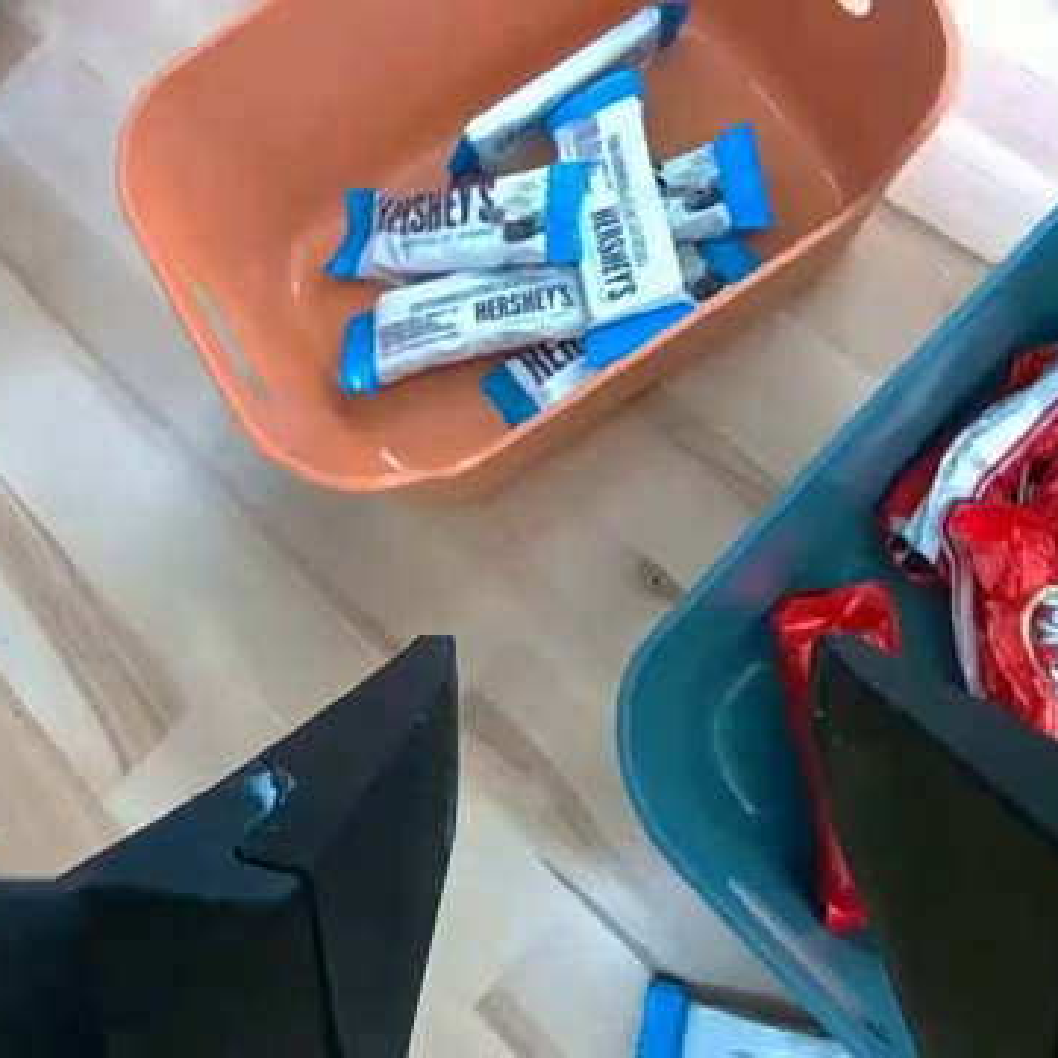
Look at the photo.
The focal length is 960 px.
In this shot, the vertical image direction of the candy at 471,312 with respect to the orange bin at 321,104 is down.
To be in the horizontal centre of the wrist-camera image, the orange bin at 321,104 would need to be nudged to the right.
